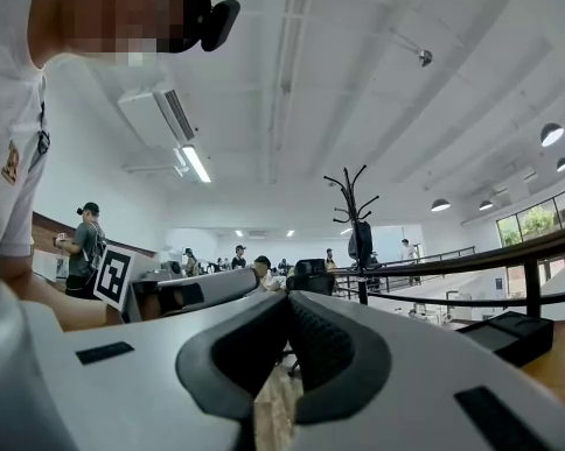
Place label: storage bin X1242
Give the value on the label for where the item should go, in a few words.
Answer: X1242
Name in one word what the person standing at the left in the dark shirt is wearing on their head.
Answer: Cap
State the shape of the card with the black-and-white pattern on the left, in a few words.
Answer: Square, seen at an angle
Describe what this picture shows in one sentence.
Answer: A wide-angle view past a gripper's dark jaws shows a bright, white-ceilinged indoor space with several people, a black railing and a tall stand with curved hooks.
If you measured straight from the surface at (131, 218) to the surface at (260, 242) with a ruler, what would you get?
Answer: Approx. 3.72 meters
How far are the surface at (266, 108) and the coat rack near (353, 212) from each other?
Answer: Approx. 2.48 meters
